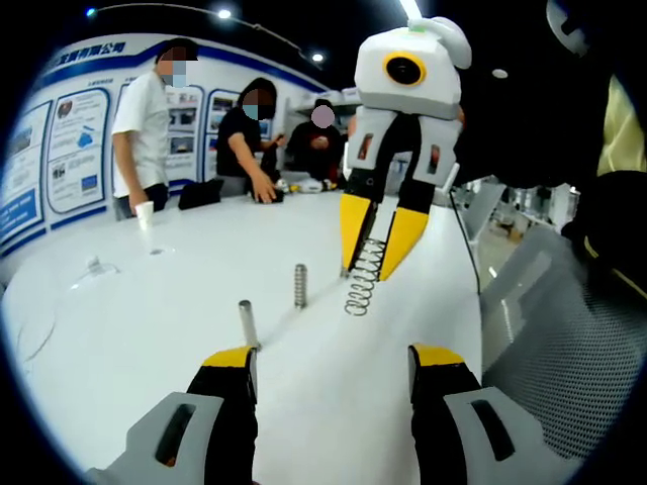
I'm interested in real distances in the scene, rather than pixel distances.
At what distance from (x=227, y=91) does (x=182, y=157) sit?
3.045ft

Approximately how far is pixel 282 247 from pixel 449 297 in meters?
0.348

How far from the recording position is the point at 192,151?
172.0 centimetres

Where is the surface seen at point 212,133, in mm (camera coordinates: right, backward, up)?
(-1262, -1840, 1247)

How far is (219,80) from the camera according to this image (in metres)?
1.595

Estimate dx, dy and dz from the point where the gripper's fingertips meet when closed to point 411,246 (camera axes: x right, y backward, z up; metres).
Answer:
(0.046, -0.005, 0.060)

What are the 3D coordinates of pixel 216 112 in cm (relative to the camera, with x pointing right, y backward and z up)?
(-122.8, -176.5, 149.0)

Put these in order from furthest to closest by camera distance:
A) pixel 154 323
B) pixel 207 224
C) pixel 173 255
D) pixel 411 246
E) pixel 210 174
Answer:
1. pixel 210 174
2. pixel 207 224
3. pixel 173 255
4. pixel 154 323
5. pixel 411 246

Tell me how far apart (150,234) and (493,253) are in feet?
11.882

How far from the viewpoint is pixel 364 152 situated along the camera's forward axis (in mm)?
145

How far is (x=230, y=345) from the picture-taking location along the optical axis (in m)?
0.193

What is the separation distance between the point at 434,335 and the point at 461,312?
83mm

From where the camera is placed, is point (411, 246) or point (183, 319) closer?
point (411, 246)

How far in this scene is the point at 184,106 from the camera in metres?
1.423

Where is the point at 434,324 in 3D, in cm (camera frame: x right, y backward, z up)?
(13.9, -24.7, -10.1)

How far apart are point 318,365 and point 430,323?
0.157m

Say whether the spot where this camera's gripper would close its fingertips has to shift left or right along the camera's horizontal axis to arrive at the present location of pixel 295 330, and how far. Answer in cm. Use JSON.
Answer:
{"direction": "left", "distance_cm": 4.1}

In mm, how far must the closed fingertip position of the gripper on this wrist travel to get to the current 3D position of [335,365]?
89

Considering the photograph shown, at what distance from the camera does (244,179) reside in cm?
120.9

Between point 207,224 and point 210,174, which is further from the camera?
point 210,174

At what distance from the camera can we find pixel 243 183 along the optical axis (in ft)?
3.975

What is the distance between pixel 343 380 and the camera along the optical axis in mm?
170

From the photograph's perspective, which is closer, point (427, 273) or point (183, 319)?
point (183, 319)

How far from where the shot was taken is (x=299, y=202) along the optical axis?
3.385 ft

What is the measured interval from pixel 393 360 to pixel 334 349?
2.51 inches

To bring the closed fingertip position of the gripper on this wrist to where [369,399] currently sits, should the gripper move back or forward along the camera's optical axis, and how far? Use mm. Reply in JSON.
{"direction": "forward", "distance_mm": 34}

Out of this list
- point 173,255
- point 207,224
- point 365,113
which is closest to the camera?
point 365,113
